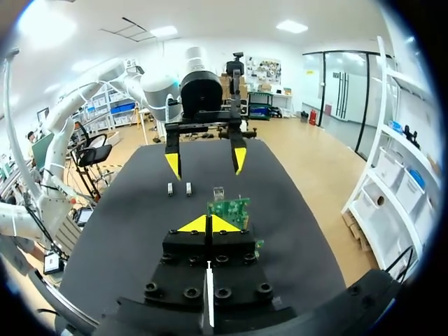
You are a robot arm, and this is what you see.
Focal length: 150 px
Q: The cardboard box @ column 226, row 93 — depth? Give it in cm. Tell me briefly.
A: 313.8cm, roughly.
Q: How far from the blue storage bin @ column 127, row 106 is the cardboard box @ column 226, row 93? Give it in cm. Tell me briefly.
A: Roughly 262.7cm in a straight line.
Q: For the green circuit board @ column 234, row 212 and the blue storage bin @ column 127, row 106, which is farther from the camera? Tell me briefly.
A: The blue storage bin is more distant.
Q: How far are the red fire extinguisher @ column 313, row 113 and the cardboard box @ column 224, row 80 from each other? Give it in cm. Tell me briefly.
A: The distance is about 271.7cm.
